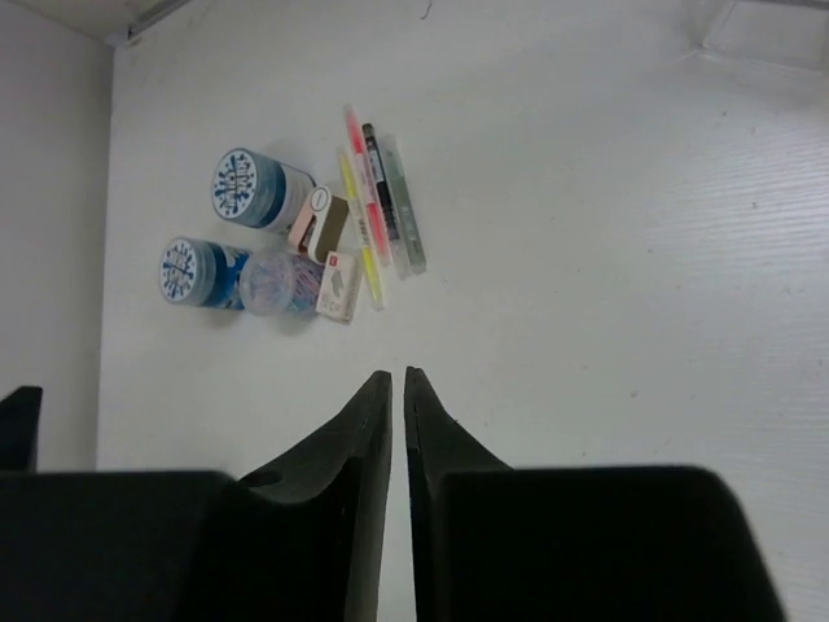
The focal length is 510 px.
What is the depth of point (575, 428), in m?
0.34
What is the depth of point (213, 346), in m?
0.54
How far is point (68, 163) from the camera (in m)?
0.68
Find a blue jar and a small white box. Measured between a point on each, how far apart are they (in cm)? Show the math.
Blue jar: at (200, 271), depth ≈ 45.5 cm
Small white box: at (341, 277), depth ≈ 43.3 cm
Offset across the image ≈ 13.0 cm
Depth offset = 45.5 − 43.3 = 2.2 cm
Distance = √(offset across the image² + depth offset²) = √(13.0² + 2.2²) = 13.2 cm
